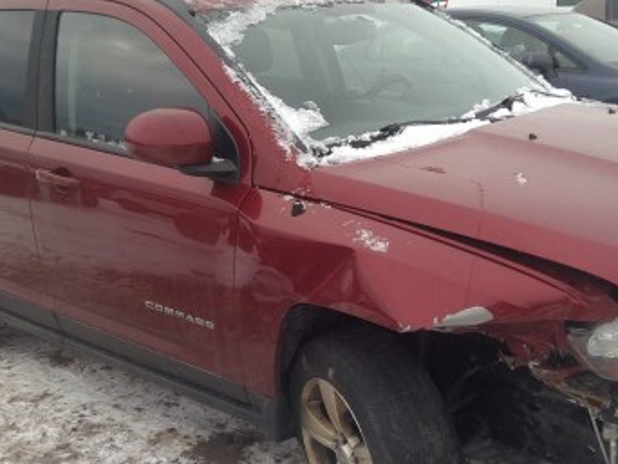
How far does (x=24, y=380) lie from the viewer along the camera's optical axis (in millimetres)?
4073

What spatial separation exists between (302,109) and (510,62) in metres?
1.44

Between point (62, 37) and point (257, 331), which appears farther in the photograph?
point (62, 37)

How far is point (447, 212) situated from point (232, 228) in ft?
2.48

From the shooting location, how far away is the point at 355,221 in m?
2.39

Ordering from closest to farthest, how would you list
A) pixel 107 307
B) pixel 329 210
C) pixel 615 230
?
pixel 615 230, pixel 329 210, pixel 107 307

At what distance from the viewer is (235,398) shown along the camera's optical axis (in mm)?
2895

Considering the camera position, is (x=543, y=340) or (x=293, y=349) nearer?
(x=543, y=340)

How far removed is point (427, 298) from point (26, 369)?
274 cm

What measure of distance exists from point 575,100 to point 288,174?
156 centimetres

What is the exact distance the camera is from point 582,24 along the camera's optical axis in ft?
25.0

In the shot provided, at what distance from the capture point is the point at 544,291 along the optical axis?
2.05 metres

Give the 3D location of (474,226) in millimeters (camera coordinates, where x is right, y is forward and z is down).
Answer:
(447, 2190, -14)

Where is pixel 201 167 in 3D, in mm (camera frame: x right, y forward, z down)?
(-347, 2660, -209)

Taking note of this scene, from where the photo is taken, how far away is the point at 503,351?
237 centimetres

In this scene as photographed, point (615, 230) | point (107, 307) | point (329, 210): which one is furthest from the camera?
point (107, 307)

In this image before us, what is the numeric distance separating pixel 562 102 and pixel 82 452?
248 cm

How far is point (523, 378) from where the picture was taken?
248 cm

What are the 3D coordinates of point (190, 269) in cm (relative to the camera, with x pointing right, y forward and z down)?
(-41, 282, 13)

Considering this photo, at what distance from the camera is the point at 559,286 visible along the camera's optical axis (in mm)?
2044

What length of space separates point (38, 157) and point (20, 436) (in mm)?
1221

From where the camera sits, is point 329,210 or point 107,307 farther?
point 107,307

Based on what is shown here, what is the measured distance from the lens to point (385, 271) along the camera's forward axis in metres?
2.27
